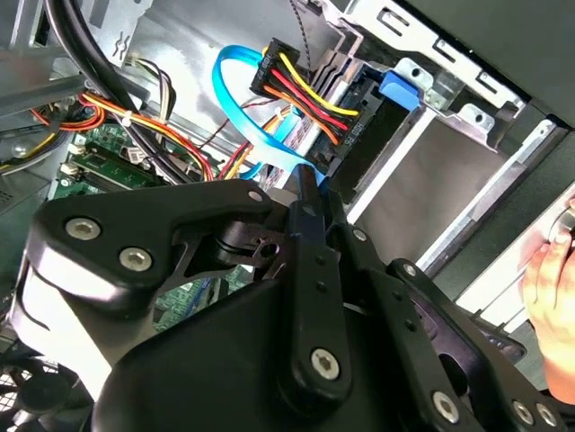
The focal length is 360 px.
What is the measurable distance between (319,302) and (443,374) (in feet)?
0.098

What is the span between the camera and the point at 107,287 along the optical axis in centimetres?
6.4

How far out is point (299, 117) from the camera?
0.225 m

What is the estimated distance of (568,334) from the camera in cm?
37.1

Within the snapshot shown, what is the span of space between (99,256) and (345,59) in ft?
0.563

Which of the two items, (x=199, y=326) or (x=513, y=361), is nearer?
(x=199, y=326)

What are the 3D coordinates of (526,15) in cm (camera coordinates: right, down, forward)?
(8.3, -6.9, 12.3)

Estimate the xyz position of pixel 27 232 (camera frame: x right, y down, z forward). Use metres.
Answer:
(-0.244, 0.017, 0.331)

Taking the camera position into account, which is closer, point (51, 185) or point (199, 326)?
point (199, 326)

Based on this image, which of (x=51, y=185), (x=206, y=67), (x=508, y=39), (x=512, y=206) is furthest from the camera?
(x=51, y=185)

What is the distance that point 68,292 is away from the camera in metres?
0.067

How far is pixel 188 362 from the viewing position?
0.200ft

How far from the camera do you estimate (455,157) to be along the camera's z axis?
221mm

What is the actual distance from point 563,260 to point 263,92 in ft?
1.175

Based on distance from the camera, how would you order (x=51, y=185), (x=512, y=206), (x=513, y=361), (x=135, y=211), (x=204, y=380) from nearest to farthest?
(x=204, y=380) < (x=135, y=211) < (x=512, y=206) < (x=51, y=185) < (x=513, y=361)

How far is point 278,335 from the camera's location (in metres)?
0.074

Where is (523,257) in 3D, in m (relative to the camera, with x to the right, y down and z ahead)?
(0.255, 0.047, 0.380)

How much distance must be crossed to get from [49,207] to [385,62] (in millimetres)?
144

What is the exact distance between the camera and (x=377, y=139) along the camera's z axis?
0.163 m

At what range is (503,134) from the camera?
0.148m

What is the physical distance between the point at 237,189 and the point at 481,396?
86mm

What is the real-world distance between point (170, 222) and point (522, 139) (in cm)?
14.4

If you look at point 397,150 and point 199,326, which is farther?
point 397,150
